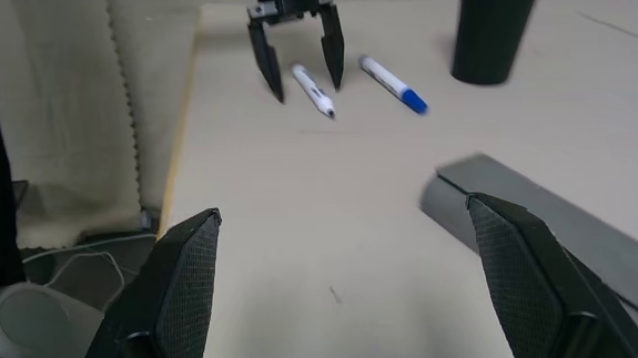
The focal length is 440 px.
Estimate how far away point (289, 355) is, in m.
0.210
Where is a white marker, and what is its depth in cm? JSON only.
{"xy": [373, 68], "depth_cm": 46.3}
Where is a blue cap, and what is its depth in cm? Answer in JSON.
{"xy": [409, 98], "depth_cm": 40.9}
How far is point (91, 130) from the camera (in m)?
1.123
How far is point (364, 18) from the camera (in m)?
0.650
